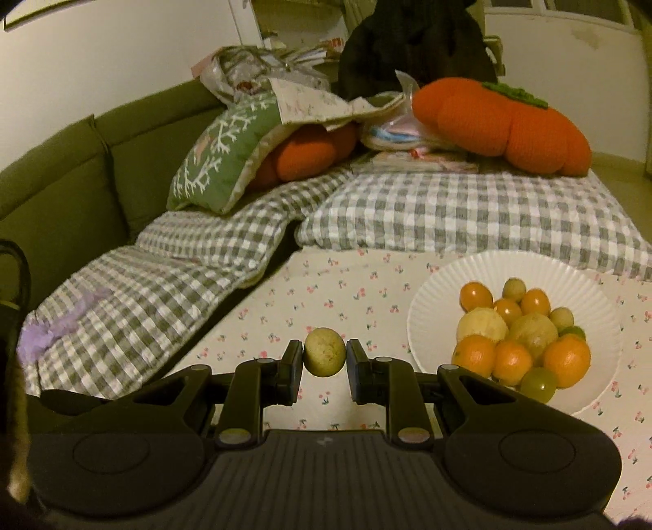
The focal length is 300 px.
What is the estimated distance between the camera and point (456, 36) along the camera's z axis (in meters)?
0.75

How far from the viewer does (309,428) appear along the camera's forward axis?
0.794 ft

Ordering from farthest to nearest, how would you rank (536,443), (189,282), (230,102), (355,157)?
(230,102)
(355,157)
(189,282)
(536,443)

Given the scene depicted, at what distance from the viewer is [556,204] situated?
0.31m

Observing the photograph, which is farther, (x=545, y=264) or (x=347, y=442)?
(x=545, y=264)

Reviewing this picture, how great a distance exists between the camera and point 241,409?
6.7 centimetres

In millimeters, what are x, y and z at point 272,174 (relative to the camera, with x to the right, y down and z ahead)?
(-107, -216, 609)

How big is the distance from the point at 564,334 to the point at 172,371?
42.8cm

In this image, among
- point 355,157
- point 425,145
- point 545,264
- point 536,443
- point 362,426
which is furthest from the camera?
point 355,157

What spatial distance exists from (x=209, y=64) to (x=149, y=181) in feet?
1.49

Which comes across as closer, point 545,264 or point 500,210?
point 545,264

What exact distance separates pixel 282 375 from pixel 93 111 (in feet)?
4.16

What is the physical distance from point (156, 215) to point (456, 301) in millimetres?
803

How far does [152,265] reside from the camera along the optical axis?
49.3 cm

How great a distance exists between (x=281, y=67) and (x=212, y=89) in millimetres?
279

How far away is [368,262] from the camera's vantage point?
0.42 meters

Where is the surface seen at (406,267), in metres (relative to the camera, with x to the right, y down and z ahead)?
(0.106, -0.013, 0.380)

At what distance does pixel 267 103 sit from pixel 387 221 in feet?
1.20

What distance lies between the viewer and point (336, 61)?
1.11 metres

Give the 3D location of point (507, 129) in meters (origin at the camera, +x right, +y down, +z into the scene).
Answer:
(0.278, -0.224, 0.357)

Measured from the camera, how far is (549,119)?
34.7 centimetres

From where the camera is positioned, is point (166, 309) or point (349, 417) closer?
point (349, 417)

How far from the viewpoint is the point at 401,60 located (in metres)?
0.90
